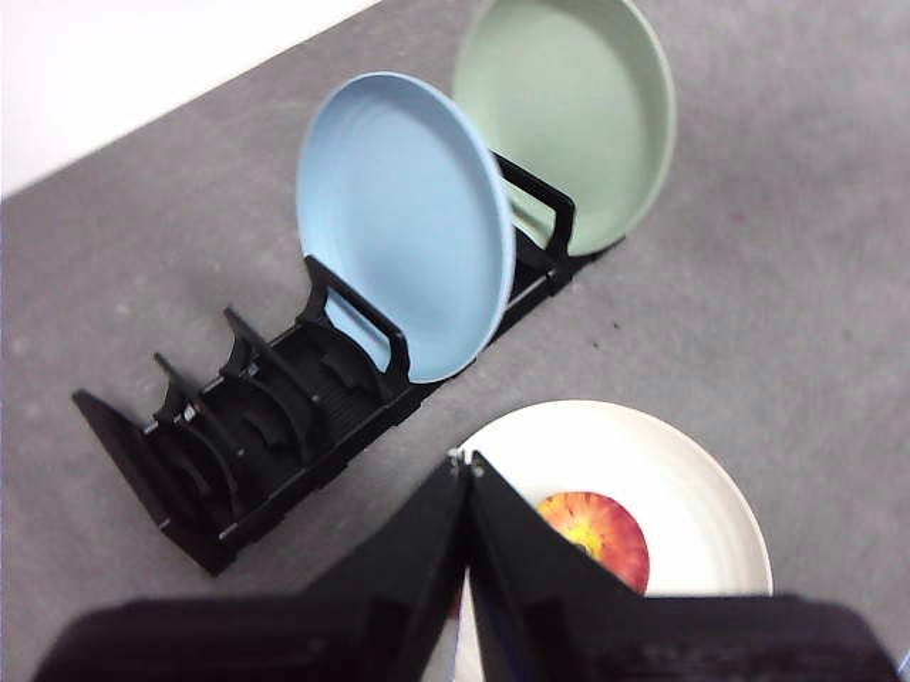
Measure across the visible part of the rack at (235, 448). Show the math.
Actual size: about 17.4 cm
Edges: (136, 491), (372, 307)
Apparent size = sqrt((372 - 136)^2 + (491 - 307)^2) = 299 px
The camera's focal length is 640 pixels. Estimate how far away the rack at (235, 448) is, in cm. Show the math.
Distance from the camera = focal length * actual size / apparent size = 640 * 17.4 / 299 = 37.2 cm
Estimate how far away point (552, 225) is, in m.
0.52
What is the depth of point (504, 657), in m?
0.09
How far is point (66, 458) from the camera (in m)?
0.46
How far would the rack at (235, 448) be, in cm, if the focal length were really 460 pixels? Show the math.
Distance from the camera = focal length * actual size / apparent size = 460 * 17.4 / 299 = 26.8 cm
